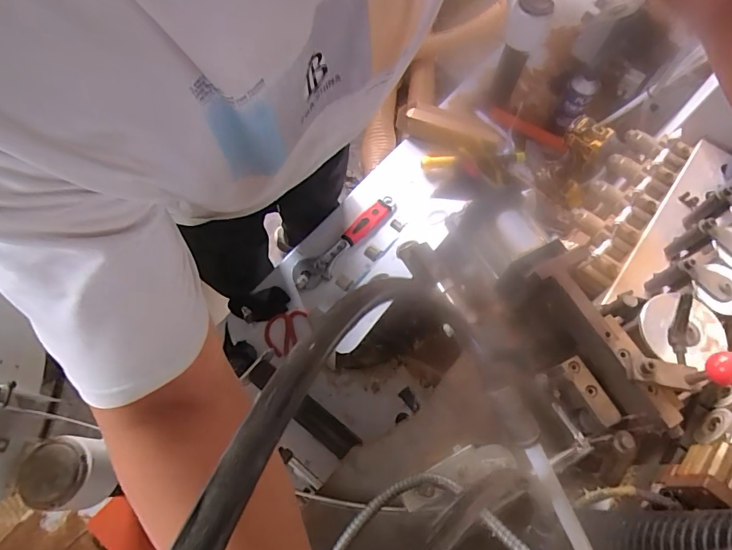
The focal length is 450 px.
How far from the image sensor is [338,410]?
82.8cm

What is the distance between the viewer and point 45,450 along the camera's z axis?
499 mm

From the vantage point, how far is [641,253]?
649mm

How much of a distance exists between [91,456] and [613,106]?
1181 mm

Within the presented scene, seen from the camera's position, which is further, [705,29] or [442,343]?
[442,343]

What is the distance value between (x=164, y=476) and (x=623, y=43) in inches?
49.57

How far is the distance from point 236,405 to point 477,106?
1038mm

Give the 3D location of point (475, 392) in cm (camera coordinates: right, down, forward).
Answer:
(13.3, 14.3, 54.1)

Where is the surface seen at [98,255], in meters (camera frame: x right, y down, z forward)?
(-0.130, -0.009, 0.217)

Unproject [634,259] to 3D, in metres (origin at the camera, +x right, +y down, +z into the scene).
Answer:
(0.388, -0.022, 0.645)

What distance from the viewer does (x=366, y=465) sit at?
49.6 cm

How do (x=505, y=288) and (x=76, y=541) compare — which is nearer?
(x=505, y=288)

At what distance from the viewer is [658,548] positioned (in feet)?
1.20

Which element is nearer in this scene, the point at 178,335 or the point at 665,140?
the point at 178,335

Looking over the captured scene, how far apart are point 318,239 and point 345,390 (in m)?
0.33

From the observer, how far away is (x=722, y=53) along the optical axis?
1.084 feet

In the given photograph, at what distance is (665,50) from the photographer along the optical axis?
0.95 metres

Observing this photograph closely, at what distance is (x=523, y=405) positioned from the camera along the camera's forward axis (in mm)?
524

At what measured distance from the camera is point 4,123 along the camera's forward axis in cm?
17.8

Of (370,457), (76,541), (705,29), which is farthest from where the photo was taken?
(76,541)

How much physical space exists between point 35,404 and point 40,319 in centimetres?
37.7

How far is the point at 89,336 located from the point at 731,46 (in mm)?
465

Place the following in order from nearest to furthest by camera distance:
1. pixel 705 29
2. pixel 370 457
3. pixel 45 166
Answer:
pixel 45 166, pixel 705 29, pixel 370 457
